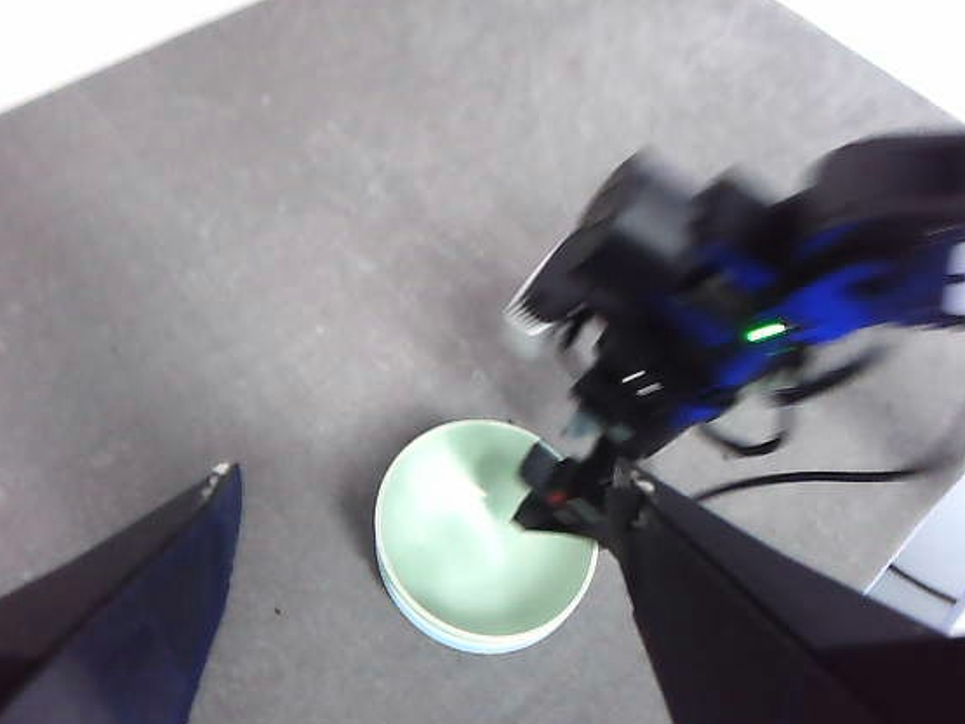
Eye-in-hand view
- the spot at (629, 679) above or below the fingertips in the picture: below
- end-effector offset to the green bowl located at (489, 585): right by 4.2 cm / down by 27.5 cm / forward by 32.2 cm
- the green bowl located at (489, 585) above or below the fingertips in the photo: below
